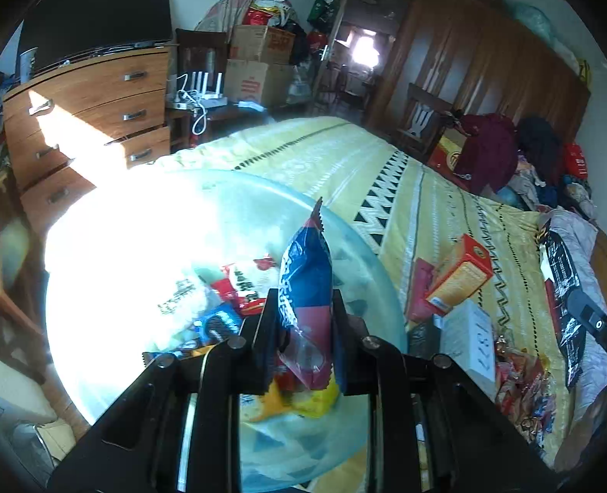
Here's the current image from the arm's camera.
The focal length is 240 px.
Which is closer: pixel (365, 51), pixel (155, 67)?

It looks like pixel (155, 67) is nearer.

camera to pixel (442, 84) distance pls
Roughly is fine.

1365 mm from the camera.

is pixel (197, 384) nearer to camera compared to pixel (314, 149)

yes

